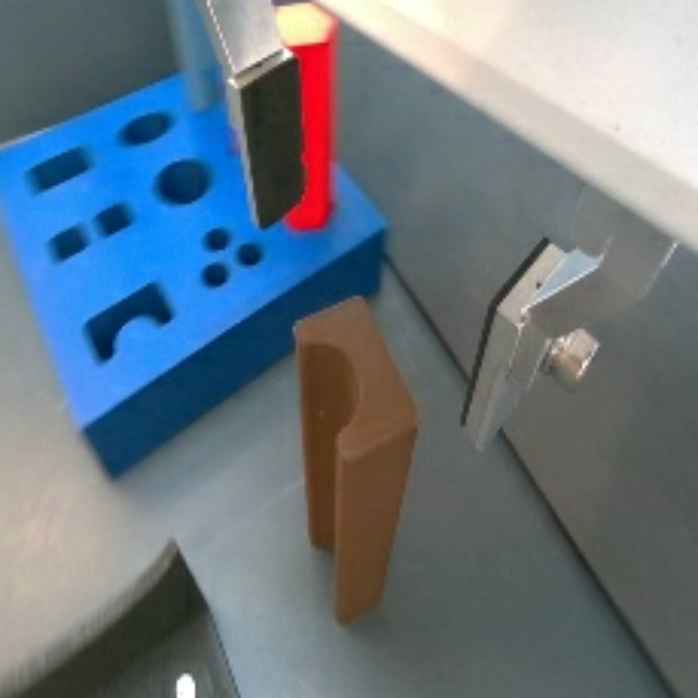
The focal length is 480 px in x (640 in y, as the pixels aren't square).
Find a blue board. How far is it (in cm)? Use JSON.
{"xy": [150, 284], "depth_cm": 32.0}
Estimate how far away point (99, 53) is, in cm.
46.9
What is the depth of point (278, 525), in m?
0.300
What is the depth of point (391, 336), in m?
0.369
